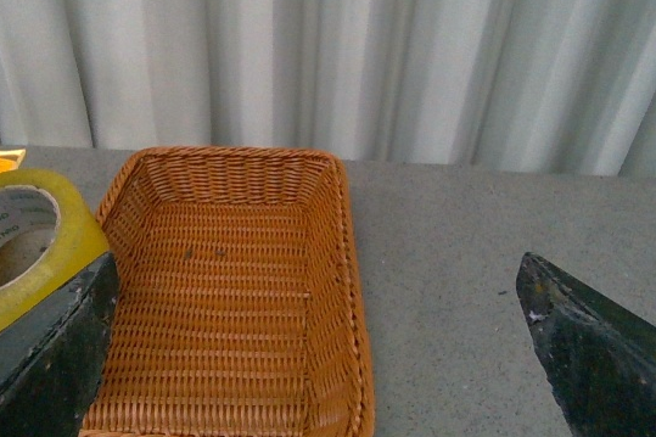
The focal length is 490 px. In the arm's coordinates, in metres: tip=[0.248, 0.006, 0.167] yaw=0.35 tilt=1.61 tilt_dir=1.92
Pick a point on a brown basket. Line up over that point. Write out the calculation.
Brown basket: pixel (239, 337)
Going straight down, the gripper lands: below the picture
Error right in the picture ≈ -0.036 m
Error up in the picture ≈ 0.210 m
Picture right, in the arm's axes = (cos(yaw), sin(yaw)) = (cos(0.35), sin(0.35)) = (0.939, 0.343)
Picture up, in the arm's axes = (-sin(yaw), cos(yaw)) = (-0.343, 0.939)
Move = error right × picture right + error up × picture up = -0.036 × (0.939, 0.343) + 0.210 × (-0.343, 0.939) = (-0.106, 0.185) m
Target = tip + move = (0.248, 0.006) + (-0.106, 0.185) = (0.142, 0.191) m
Distance to move = √((-0.106)² + 0.185²) = 0.213 m
Already lined up (within 0.02 m)? 0.213 ≥ 0.02, so no
